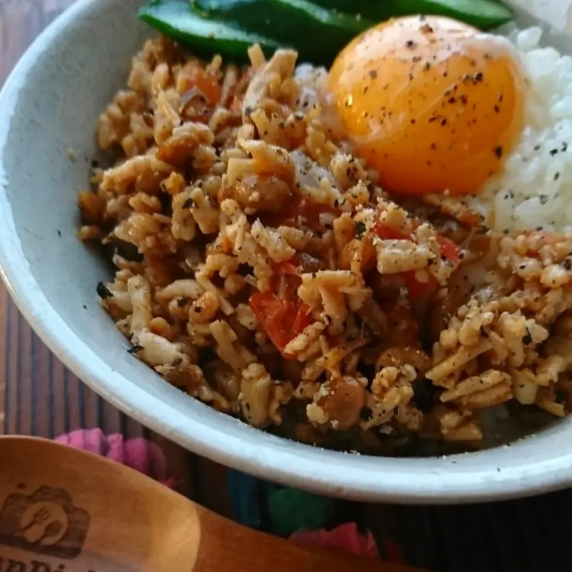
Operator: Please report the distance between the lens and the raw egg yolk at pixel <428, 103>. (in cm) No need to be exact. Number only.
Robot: 21
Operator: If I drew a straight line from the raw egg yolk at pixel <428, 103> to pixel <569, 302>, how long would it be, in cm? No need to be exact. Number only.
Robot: 5
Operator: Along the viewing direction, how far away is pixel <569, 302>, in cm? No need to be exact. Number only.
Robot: 19
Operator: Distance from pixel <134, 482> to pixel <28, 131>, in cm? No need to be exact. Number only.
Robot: 7
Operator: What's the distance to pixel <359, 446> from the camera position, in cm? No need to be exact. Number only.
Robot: 19
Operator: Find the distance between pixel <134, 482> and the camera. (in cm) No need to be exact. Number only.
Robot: 20
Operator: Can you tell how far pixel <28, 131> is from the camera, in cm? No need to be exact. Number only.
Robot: 21
